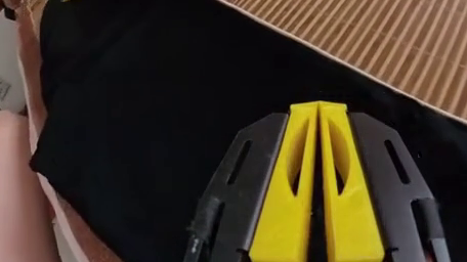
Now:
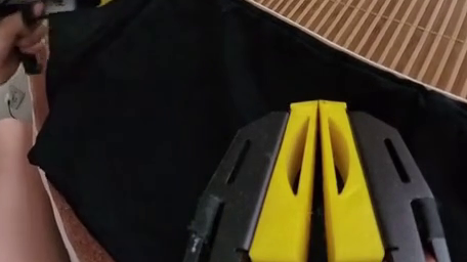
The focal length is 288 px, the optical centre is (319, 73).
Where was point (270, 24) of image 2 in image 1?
[271, 37]
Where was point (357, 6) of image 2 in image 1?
[358, 25]
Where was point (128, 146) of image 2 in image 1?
[136, 148]
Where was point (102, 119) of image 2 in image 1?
[107, 120]
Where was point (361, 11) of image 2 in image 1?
[361, 30]
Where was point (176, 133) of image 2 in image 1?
[186, 137]
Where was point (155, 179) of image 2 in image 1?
[165, 180]
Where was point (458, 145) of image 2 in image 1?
[446, 155]
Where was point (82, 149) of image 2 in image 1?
[86, 149]
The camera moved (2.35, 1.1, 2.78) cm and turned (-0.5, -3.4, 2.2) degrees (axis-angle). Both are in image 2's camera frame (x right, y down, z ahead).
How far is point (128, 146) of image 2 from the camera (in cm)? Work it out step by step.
Same point in image 1: (136, 148)
Lens distortion: too large to triangulate
Depth ≈ 29.3 cm
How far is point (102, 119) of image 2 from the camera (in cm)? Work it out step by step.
Same point in image 1: (107, 120)
Lens distortion: too large to triangulate
Depth ≈ 33.1 cm
